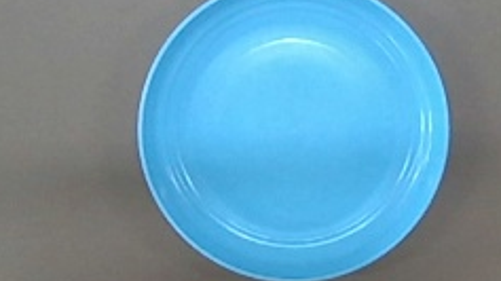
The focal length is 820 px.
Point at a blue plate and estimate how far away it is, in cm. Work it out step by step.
Position in the image: (290, 108)
Endpoints: (185, 21), (402, 238)
Size in the image = sqrt((402 - 185)**2 + (238 - 21)**2) = 307 px
Actual size ~ 19.6 cm
Depth = focal length * actual size / size in the image = 820 * 19.6 / 307 = 52.4 cm
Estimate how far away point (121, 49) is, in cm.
53.1
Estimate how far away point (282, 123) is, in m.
0.537
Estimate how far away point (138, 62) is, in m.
0.533
